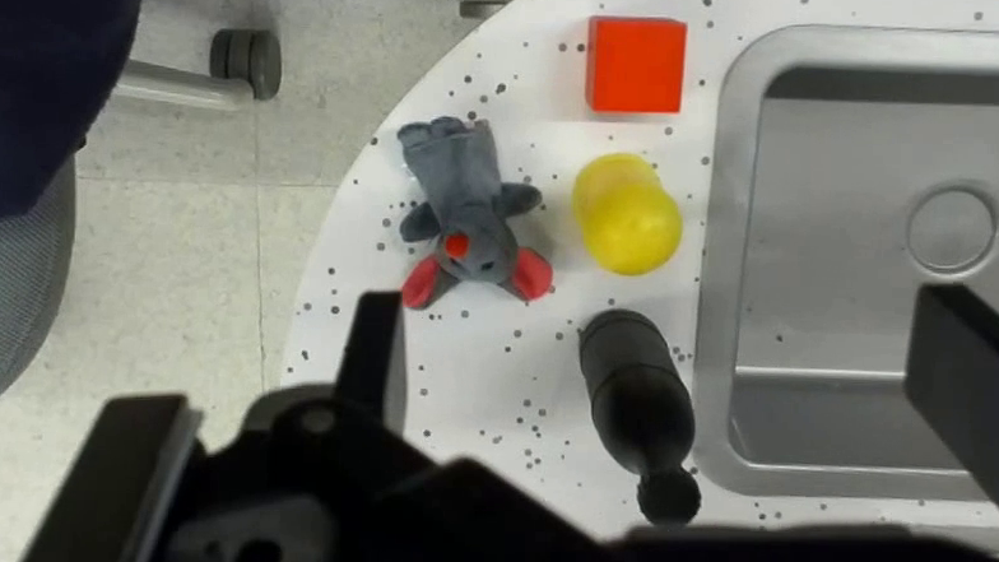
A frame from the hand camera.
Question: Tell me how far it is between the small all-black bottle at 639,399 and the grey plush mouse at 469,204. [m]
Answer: 0.085 meters

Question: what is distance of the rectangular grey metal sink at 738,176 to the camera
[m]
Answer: 0.337 meters

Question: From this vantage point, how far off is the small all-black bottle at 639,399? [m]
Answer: 0.286 meters

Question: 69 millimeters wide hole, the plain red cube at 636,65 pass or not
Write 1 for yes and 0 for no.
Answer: 1

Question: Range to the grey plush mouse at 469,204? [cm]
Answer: 31.5 centimeters

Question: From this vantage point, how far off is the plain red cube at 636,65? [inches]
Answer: 11.9 inches

